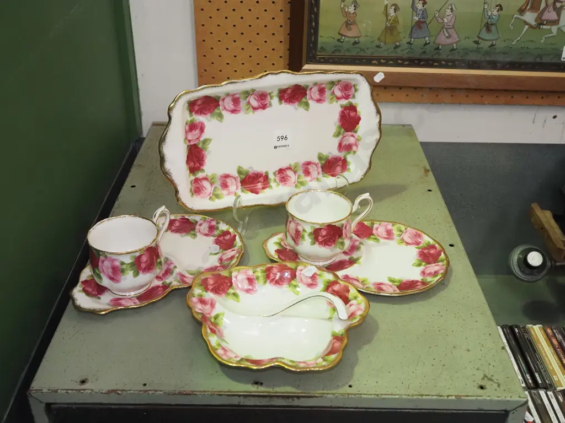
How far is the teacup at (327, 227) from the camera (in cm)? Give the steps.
Opposite edges: (285, 208), (372, 208)
Actual size: about 10.4 cm
Size in the image = 372 - 285 = 87 px
Focal length: about 620 px
Depth = focal length * actual size / size in the image = 620 * 10.4 / 87 = 74.1 cm
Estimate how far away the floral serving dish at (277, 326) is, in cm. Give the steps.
Opposite edges: (186, 303), (369, 303)
Actual size: about 18.5 cm
Size in the image = 369 - 186 = 183 px
Depth = focal length * actual size / size in the image = 620 * 18.5 / 183 = 62.7 cm
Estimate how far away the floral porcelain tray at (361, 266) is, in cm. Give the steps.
Opposite edges: (267, 256), (448, 256)
Actual size: about 22.0 cm
Size in the image = 448 - 267 = 181 px
Depth = focal length * actual size / size in the image = 620 * 22.0 / 181 = 75.4 cm
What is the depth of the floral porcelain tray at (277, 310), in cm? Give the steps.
Opposite edges: (187, 304), (369, 304)
Actual size: about 18.4 cm
Size in the image = 369 - 187 = 182 px
Depth = focal length * actual size / size in the image = 620 * 18.4 / 182 = 62.7 cm
